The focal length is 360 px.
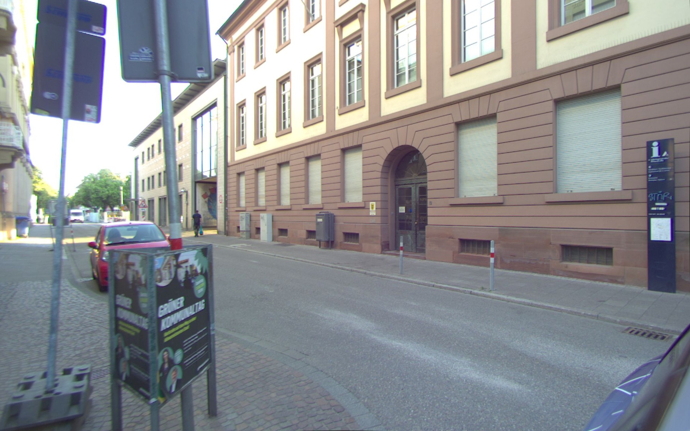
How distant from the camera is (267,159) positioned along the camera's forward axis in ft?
65.1

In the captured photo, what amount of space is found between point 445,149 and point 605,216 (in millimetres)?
4447

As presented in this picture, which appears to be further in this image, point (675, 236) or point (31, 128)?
point (31, 128)

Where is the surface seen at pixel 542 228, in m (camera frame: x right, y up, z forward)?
(4.93, -0.41, 8.67)

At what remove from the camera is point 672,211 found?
6.65 m

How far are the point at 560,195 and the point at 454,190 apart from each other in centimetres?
287

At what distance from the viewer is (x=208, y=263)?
11.1m

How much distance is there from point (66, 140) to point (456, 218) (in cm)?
974

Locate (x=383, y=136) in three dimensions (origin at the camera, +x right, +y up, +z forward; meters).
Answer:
(1.56, 2.62, 12.89)

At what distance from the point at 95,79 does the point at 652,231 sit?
9.10 m

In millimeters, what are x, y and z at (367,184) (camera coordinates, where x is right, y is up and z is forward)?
(1014, 992, 13584)

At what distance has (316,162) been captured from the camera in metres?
16.6

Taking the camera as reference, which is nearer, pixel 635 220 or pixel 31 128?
pixel 635 220

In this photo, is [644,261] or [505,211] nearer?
[644,261]

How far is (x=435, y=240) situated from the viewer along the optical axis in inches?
436

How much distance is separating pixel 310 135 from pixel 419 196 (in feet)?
19.0

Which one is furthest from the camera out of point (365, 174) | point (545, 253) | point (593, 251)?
point (365, 174)

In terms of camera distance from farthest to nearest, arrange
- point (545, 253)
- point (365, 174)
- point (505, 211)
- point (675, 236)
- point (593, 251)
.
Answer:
point (365, 174), point (505, 211), point (545, 253), point (593, 251), point (675, 236)

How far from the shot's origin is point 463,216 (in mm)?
10380

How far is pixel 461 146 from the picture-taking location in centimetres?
1067

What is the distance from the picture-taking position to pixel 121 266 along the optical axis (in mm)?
7509

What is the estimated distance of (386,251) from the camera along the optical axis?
12.7 m

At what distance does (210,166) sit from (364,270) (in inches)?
844
